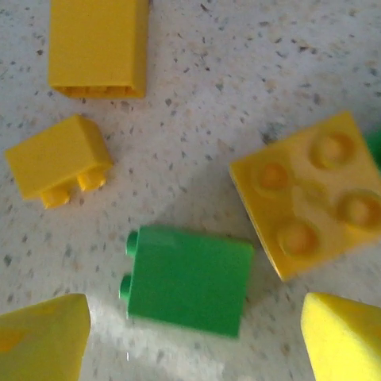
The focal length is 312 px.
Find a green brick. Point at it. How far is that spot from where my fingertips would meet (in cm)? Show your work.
Where the fingertips would meet: at (194, 309), depth: about 9.3 cm
Green brick: at (187, 279), depth: about 10.2 cm
Forward = object depth - fingertip depth = 10.2 - 9.3 = 0.9 cm
Right of the fingertips: about -0.2 cm
Down from the fingertips: about -0.6 cm
Distance = sqrt(forward^2 + right^2 + down^2) = sqrt(0.9^2 + (-0.2)^2 + (-0.6)^2) = 1.1 cm
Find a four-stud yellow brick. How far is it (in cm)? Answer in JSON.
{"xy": [314, 193], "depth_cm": 7.3}
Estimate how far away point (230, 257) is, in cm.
10.0
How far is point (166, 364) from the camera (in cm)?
11.9
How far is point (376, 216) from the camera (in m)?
0.072
